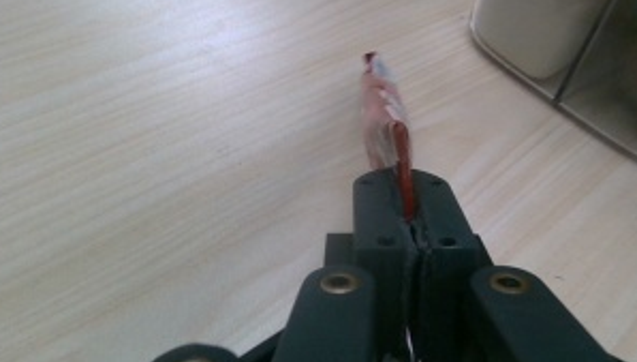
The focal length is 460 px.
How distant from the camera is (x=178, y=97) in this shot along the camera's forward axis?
219 millimetres

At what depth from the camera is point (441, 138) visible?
209 mm

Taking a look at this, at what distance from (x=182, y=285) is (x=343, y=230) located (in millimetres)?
61

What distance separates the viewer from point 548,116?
22.2 centimetres

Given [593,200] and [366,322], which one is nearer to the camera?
[366,322]

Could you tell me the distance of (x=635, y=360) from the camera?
0.488 ft

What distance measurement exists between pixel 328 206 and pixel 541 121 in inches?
4.65

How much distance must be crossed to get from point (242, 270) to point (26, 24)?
18.5 centimetres

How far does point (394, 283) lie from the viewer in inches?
3.12

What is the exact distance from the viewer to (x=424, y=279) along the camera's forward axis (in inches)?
3.10

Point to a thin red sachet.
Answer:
(387, 123)

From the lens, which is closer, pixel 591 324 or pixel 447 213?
pixel 447 213

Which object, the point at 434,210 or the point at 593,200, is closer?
the point at 434,210

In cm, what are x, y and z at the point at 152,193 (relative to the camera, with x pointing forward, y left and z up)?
(18.5, 6.4, -0.5)

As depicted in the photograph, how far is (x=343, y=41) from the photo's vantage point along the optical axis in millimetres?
251

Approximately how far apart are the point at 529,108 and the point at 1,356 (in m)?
0.234

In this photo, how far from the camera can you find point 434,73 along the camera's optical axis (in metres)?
0.238

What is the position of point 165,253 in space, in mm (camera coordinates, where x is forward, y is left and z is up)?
(170, 54, -26)
